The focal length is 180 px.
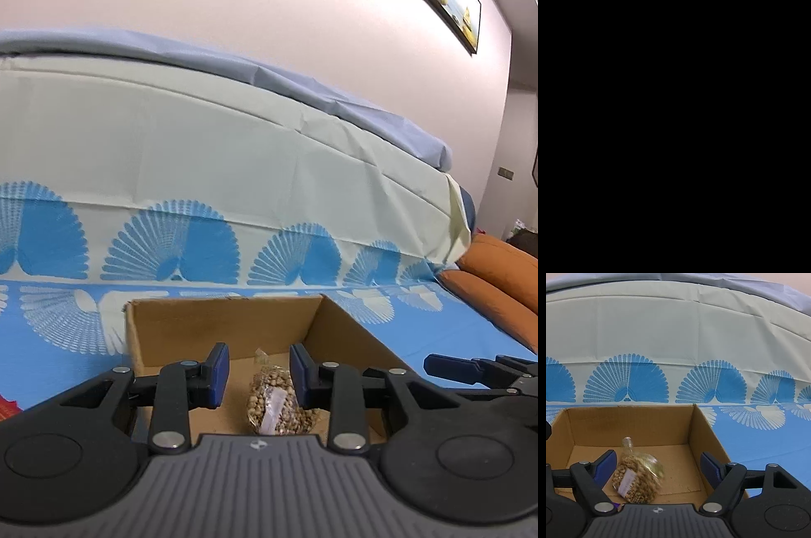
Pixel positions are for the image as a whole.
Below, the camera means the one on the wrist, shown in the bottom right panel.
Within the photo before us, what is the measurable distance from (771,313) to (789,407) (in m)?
0.405

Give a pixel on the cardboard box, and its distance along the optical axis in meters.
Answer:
(710, 433), 0.308 meters

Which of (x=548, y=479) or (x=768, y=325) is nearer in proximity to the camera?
(x=548, y=479)

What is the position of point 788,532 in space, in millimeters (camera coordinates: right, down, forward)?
(36, 39, 40)

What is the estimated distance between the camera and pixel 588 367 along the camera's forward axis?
523 millimetres

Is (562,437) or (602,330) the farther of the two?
(602,330)

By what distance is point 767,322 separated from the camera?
2.054 feet

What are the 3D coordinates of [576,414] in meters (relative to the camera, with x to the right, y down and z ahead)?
(-0.210, 0.018, 0.339)

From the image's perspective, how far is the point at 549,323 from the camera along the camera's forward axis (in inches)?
17.67

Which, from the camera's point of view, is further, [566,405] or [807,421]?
[807,421]

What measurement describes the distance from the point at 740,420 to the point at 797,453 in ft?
0.724

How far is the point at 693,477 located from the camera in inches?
13.28

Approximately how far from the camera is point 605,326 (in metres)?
0.505

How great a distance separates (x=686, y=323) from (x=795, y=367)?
53.4cm

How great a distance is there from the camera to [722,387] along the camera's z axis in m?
0.654

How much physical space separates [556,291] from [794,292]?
106.0cm

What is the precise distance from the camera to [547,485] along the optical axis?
0.192 feet

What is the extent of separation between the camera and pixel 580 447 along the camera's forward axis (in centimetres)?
37.2
